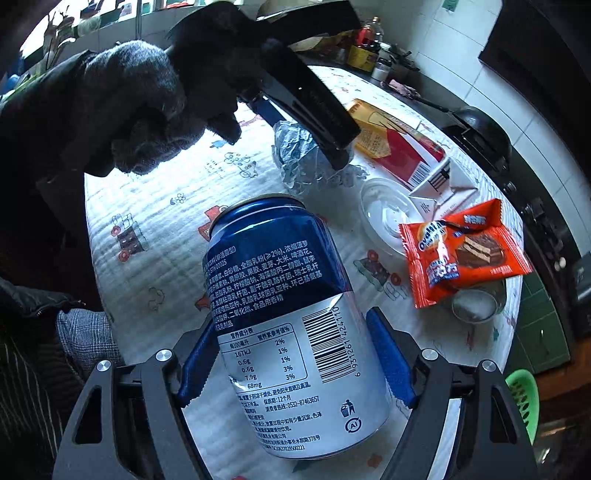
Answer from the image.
Give me the range from the camera to point (317, 212). Roughly is fine. -> About 0.21 m.
How far do you reckon point (287, 256) is from point (317, 212)? Roughly is fine. -> About 0.13 m.
Tell me how far it is between point (454, 176) and point (287, 338). Roughly is fine. -> About 0.20 m.
Distance of point (222, 189) from the lens? Roughly is fine. -> About 0.20 m.
Is point (454, 176) or is point (287, 338) the farther one from the camera? -> Point (454, 176).
